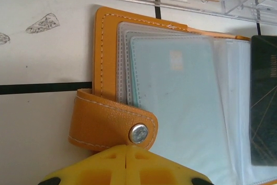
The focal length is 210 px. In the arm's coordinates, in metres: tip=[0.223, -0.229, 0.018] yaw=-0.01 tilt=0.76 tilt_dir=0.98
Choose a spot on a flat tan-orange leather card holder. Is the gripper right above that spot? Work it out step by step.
Flat tan-orange leather card holder: at (108, 63)
Going straight down, the gripper lands at: (116, 151)
Offset right in the picture ≈ -0.007 m
Offset up in the picture ≈ 0.042 m
Picture right, in the arm's axes = (cos(yaw), sin(yaw)) = (cos(-0.01), sin(-0.01)) = (1.000, -0.010)
Picture up, in the arm's axes = (-sin(yaw), cos(yaw)) = (0.010, 1.000)
Move = offset right * picture right + offset up * picture up = -0.007 * (1.000, -0.010) + 0.042 * (0.010, 1.000) = (-0.007, 0.042) m
New position = tip + move = (0.223, -0.229) + (-0.007, 0.042) = (0.216, -0.187) m
Distance to move = sqrt((-0.007)^2 + 0.042^2) = 0.043 m
Lined up (within 0.02 m)? 0.043 >= 0.02, so no
